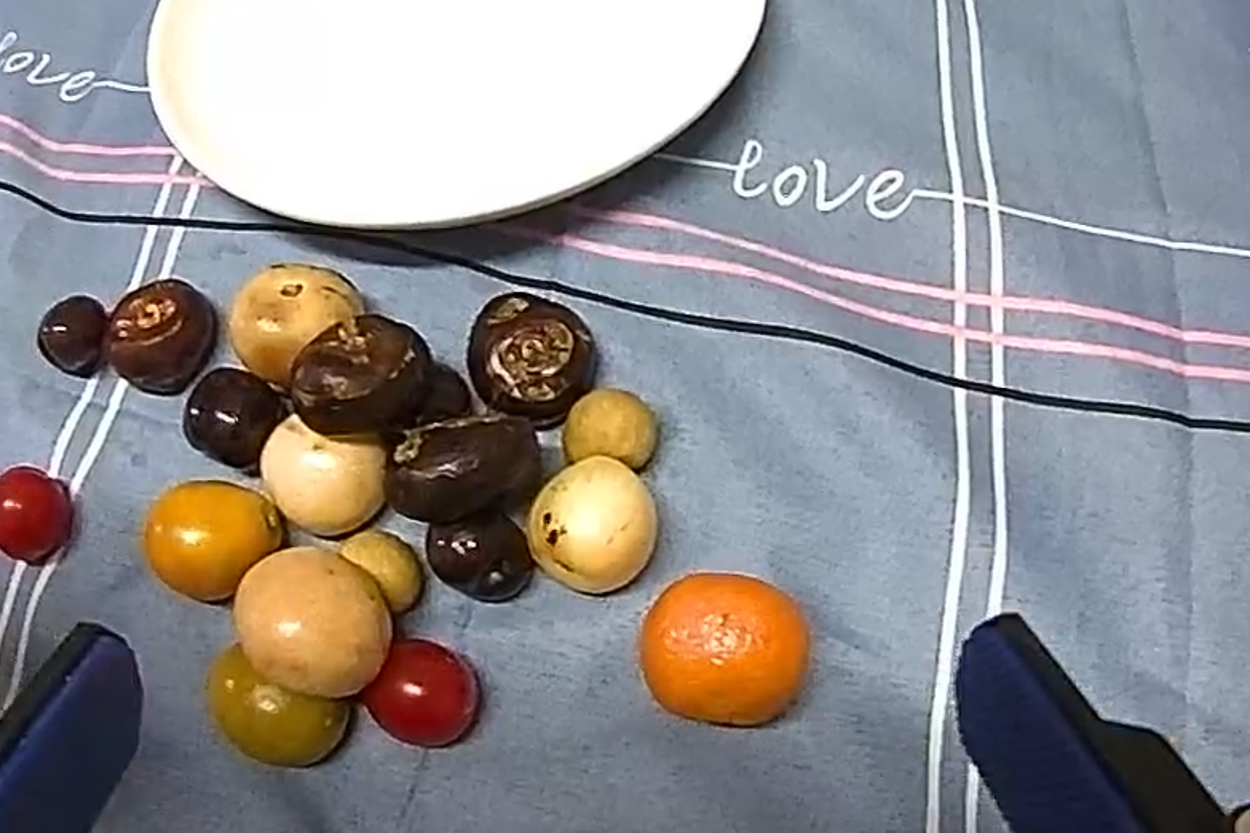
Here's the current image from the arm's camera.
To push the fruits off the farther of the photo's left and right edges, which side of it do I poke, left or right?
Left.
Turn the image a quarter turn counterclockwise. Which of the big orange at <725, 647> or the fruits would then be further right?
The big orange.
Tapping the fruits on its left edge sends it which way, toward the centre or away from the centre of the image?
Toward the centre.
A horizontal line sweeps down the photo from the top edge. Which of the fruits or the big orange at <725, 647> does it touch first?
The fruits.
